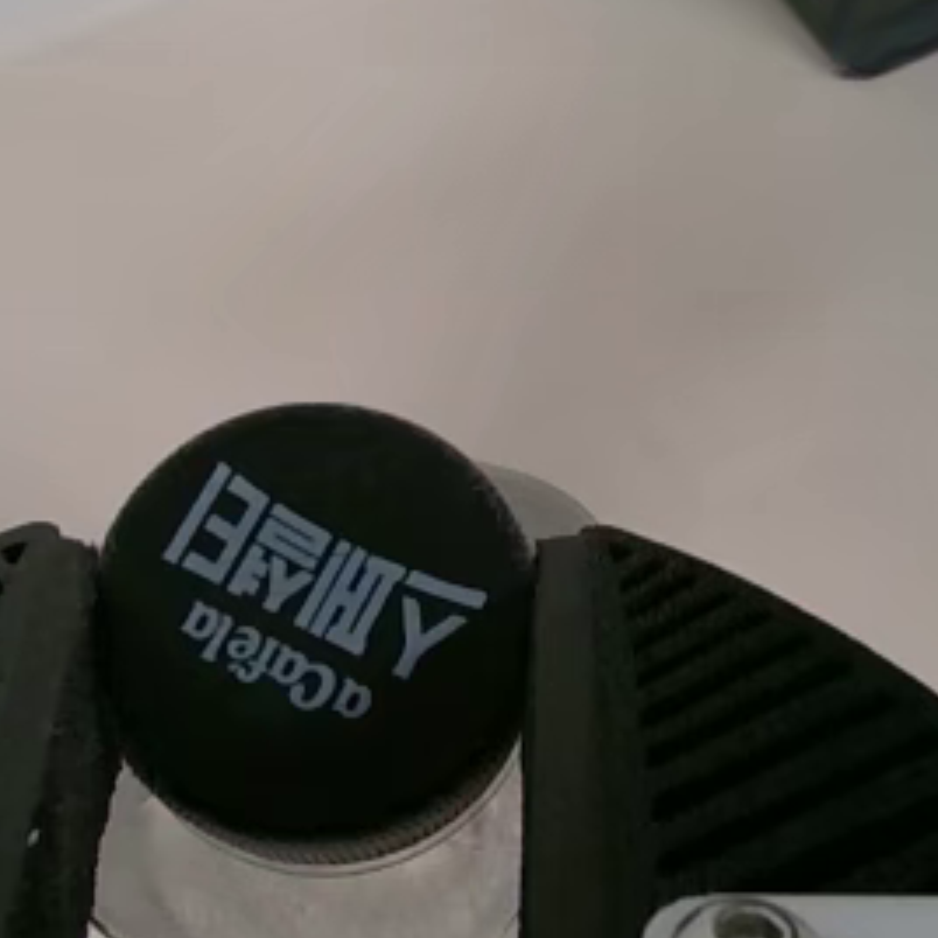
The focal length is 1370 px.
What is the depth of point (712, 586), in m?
0.113
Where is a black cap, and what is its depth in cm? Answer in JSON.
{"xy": [316, 572], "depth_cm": 11.7}
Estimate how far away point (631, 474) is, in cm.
39.6
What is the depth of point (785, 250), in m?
0.430
